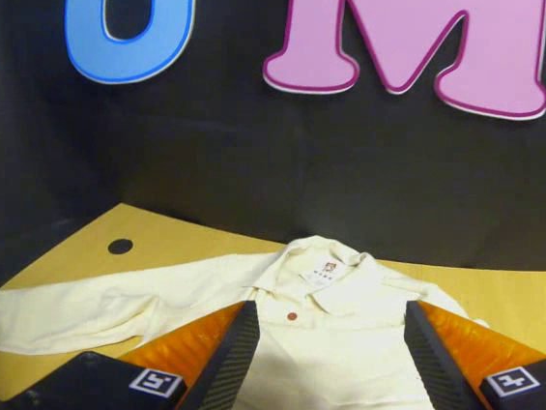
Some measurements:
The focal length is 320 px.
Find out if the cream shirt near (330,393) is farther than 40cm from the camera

no

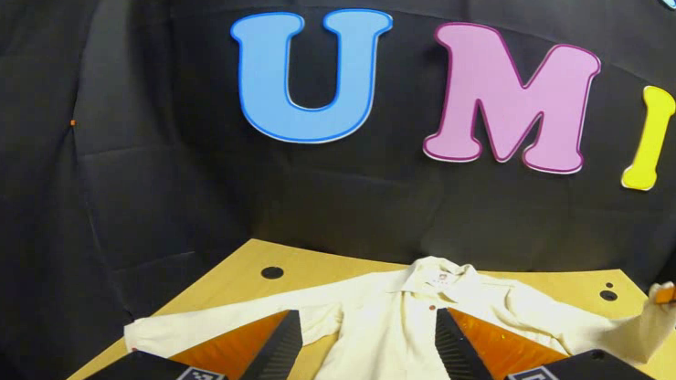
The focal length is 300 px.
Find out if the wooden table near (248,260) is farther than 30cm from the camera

yes

